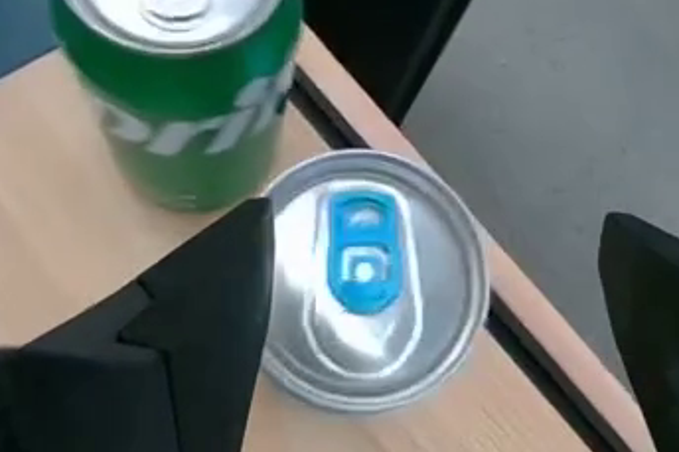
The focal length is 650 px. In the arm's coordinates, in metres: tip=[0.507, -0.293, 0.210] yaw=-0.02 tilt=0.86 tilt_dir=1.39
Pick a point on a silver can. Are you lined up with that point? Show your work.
Silver can: at (350, 358)
Where the gripper would land if lowered straight down: (341, 366)
Gap right in the picture ≈ -0.015 m
Gap up in the picture ≈ -0.017 m
Picture right, in the arm's axes = (cos(yaw), sin(yaw)) = (cos(-0.02), sin(-0.02)) = (1.000, -0.020)
Picture up, in the arm's axes = (-sin(yaw), cos(yaw)) = (0.020, 1.000)
Move = gap right × picture right + gap up × picture up = -0.015 × (1.000, -0.020) + (-0.017) × (0.020, 1.000) = (-0.015, -0.017) m
New position = tip + move = (0.507, -0.293) + (-0.015, -0.017) = (0.492, -0.310) m
Distance to move = √((-0.015)² + (-0.017)²) = 0.023 m
Lined up (within 0.02 m)? 0.023 ≥ 0.02, so no
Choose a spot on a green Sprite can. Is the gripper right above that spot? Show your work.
Green Sprite can: at (174, 2)
Where the gripper would land if lowered straight down: (341, 366)
Gap right in the picture ≈ -0.058 m
Gap up in the picture ≈ 0.063 m
Picture right, in the arm's axes = (cos(yaw), sin(yaw)) = (cos(-0.02), sin(-0.02)) = (1.000, -0.020)
Picture up, in the arm's axes = (-sin(yaw), cos(yaw)) = (0.020, 1.000)
Move = gap right × picture right + gap up × picture up = -0.058 × (1.000, -0.020) + 0.063 × (0.020, 1.000) = (-0.057, 0.064) m
New position = tip + move = (0.507, -0.293) + (-0.057, 0.064) = (0.450, -0.229) m
Distance to move = √((-0.057)² + 0.064²) = 0.086 m
Lined up (within 0.02 m)? 0.086 ≥ 0.02, so no
